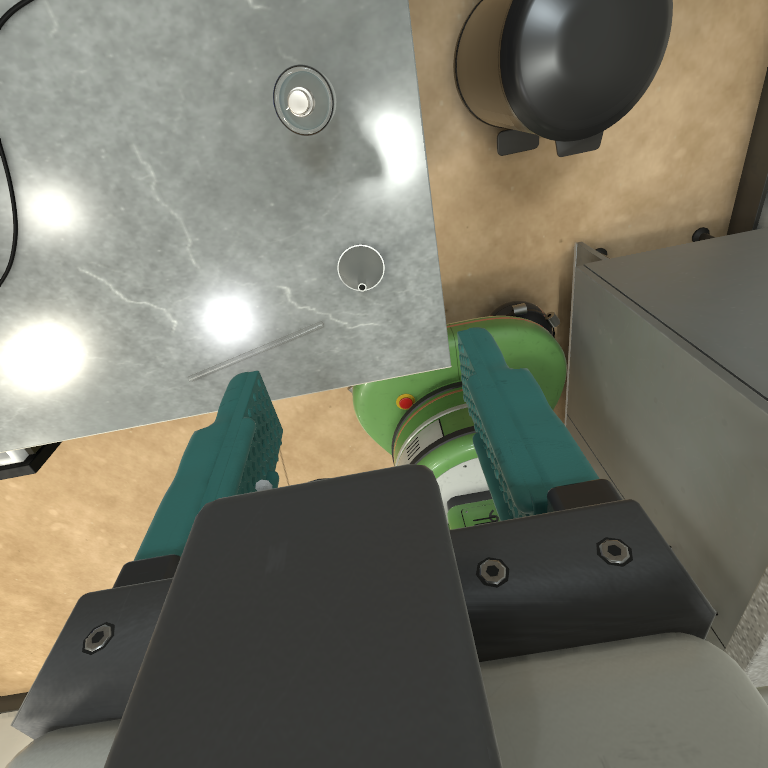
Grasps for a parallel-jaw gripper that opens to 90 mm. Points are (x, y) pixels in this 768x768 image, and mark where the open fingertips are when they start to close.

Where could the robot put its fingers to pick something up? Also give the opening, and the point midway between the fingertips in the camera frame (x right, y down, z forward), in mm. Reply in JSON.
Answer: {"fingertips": [[326, 270], [396, 273]], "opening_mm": 61, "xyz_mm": [-19, -96, 379]}

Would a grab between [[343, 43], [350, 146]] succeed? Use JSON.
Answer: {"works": false, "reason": "slips"}

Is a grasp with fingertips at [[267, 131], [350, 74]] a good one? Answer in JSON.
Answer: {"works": true}

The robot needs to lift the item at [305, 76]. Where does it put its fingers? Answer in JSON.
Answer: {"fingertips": [[296, 46], [317, 150]]}

